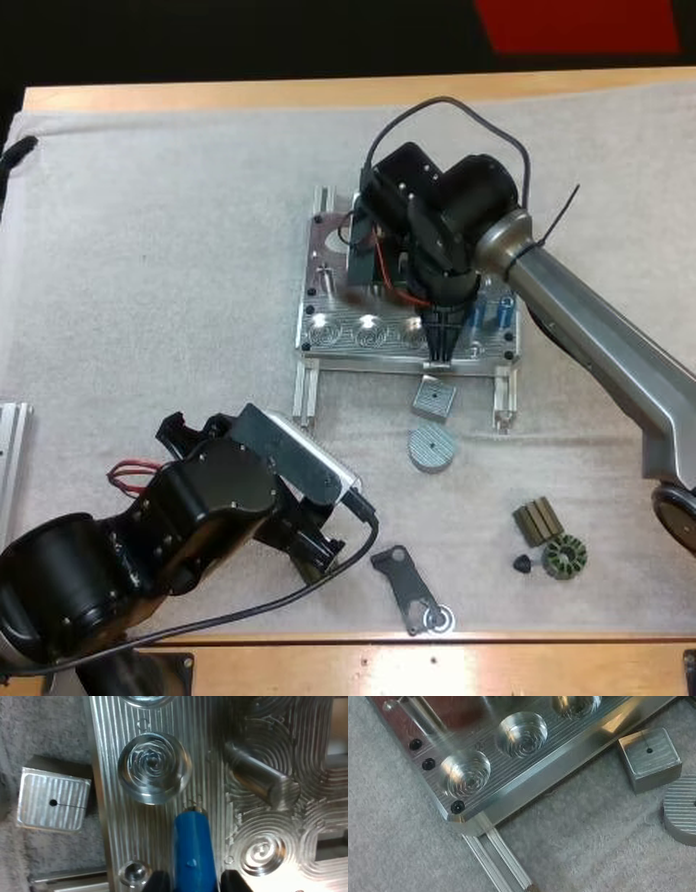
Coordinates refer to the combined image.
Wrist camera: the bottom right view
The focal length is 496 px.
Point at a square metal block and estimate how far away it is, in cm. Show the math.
Location: (650, 757)
Opposite edges: (640, 730), (661, 786)
Apparent span = sqrt((661 - 640)^2 + (786 - 730)^2) = 60 px
Physical span: about 4.8 cm
Distance = focal length * physical span / apparent span = 496 * 4.8 / 60 = 39.7 cm
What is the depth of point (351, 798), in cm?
44.5
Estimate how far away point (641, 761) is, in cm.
39.1
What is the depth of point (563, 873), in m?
0.391
